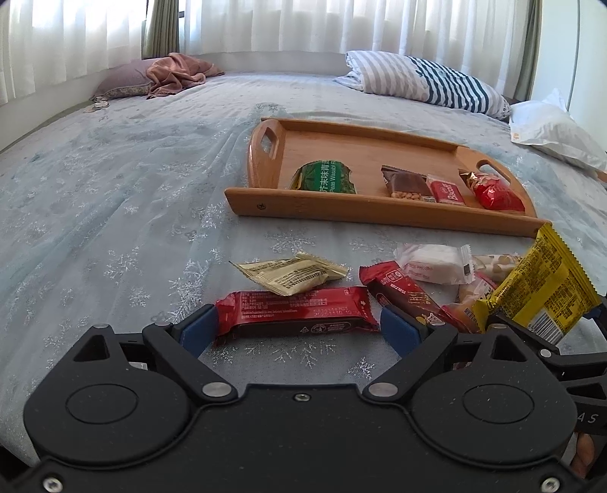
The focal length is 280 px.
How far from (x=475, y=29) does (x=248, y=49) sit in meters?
1.39

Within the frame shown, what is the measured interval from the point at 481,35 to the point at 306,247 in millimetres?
1895

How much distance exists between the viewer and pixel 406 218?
241 mm

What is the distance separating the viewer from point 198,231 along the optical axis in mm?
211

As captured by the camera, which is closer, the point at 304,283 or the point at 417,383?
the point at 417,383

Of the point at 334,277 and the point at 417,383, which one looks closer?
the point at 417,383

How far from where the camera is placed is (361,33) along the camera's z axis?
1.25 m

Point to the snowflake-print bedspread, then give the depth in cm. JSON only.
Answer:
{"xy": [114, 212], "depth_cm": 22.2}

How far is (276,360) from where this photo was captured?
0.14 metres

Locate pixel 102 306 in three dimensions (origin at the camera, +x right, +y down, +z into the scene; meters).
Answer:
(-0.129, 0.044, 0.146)

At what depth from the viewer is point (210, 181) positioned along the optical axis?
0.27 m

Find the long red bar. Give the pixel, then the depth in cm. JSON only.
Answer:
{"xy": [296, 317], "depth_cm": 14.5}

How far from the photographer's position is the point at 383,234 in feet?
0.77

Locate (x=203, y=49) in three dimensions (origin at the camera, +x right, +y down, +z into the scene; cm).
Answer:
(-58.1, -110.1, 130.6)

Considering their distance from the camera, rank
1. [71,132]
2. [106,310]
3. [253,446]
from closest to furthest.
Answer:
[253,446]
[106,310]
[71,132]

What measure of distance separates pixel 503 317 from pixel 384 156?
28.9 cm

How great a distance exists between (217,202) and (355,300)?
0.15m

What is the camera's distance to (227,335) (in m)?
0.14

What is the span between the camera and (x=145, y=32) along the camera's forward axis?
102.7 cm
